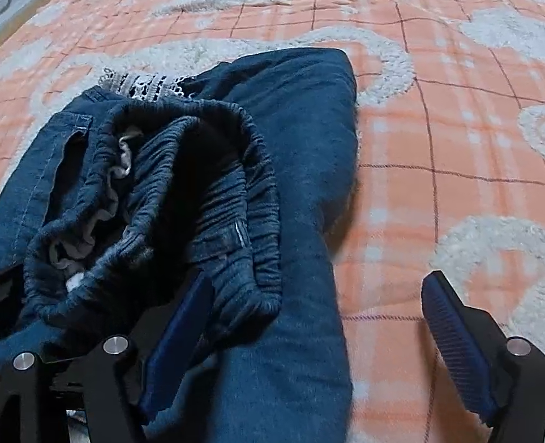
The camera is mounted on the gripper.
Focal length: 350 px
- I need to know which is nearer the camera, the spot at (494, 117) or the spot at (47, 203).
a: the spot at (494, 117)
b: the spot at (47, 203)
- b
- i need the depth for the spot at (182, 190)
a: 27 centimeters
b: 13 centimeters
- b
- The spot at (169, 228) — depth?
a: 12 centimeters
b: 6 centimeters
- a
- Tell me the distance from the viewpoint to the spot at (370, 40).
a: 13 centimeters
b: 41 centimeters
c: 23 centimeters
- c
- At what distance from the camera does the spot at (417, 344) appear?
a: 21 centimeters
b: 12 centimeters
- b
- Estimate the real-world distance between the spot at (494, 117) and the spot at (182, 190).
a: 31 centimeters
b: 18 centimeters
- b
